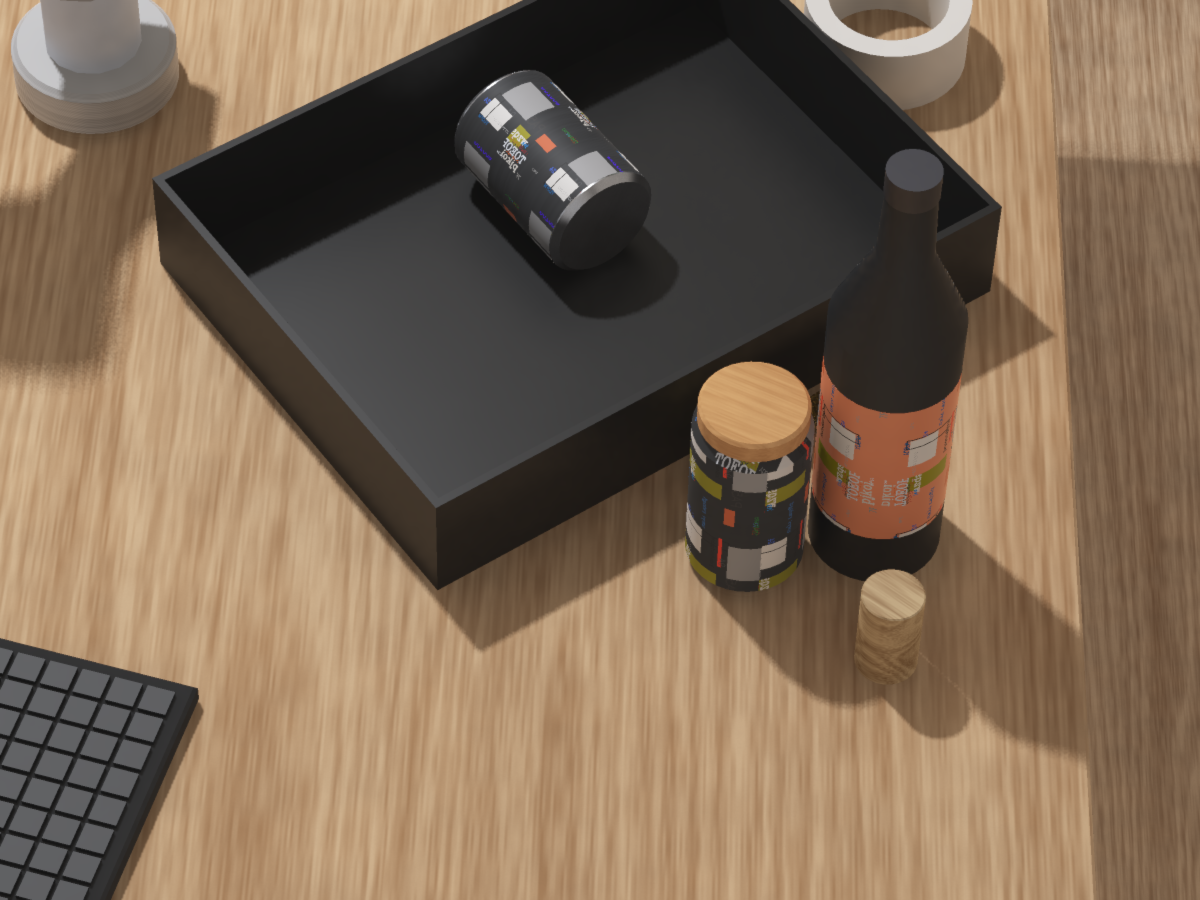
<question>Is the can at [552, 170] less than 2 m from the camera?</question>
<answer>no</answer>
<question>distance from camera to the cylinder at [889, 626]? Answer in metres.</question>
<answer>~2.24 m</answer>
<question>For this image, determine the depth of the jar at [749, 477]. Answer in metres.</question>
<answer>~2.24 m</answer>
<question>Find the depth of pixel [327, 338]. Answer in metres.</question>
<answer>~2.43 m</answer>
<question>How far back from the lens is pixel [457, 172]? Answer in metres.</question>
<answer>~2.52 m</answer>
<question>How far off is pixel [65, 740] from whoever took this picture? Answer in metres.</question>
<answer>~2.23 m</answer>
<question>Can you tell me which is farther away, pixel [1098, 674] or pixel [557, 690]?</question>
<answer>pixel [1098, 674]</answer>
